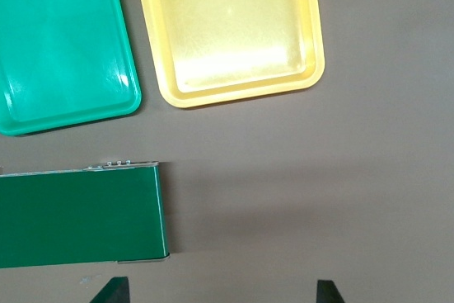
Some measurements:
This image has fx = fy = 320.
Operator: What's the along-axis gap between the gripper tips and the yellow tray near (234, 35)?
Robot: 0.377 m.
